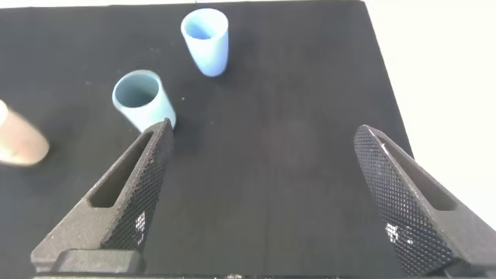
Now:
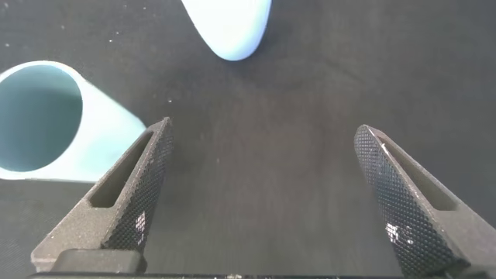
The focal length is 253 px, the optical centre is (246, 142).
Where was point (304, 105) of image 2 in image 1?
[255, 91]
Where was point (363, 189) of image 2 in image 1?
[289, 124]
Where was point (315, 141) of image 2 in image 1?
[263, 106]
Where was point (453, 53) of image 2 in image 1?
[325, 59]
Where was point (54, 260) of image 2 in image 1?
on the gripper
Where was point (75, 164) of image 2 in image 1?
[157, 109]
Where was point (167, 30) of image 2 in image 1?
[179, 66]
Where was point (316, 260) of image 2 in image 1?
[271, 158]
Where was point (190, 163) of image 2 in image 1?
[200, 125]
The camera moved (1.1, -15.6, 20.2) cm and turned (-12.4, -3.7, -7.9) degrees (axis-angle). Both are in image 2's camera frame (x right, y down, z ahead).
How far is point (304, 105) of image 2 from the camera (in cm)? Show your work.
Same point in image 1: (255, 91)
Lens distortion: small
With the camera's turn undone = (255, 91) rotated by (12.4, 3.7, 7.9) degrees = (284, 33)
Disparity in y = 33 - 105 = -72 px
Pixels from centre = 33 - 142 = -109 px
Depth = (focal length × move down - pixels from centre × move ahead) / disparity = (253 × (-15.6) - (-109) × 20.2) / (-72) = (-3946.8 - (-2201.8)) / (-72) = -1745 / (-72) = 24.2 cm
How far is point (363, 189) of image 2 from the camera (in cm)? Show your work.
Same point in image 1: (289, 124)
Lens distortion: small
With the camera's turn undone = (289, 124) rotated by (12.4, 3.7, 7.9) degrees = (314, 74)
Disparity in y = 74 - 189 = -115 px
Pixels from centre = 74 - 142 = -68 px
Depth = (focal length × move down - pixels from centre × move ahead) / disparity = (253 × (-15.6) - (-68) × 20.2) / (-115) = (-3946.8 - (-1373.6)) / (-115) = -2573.2 / (-115) = 22.4 cm
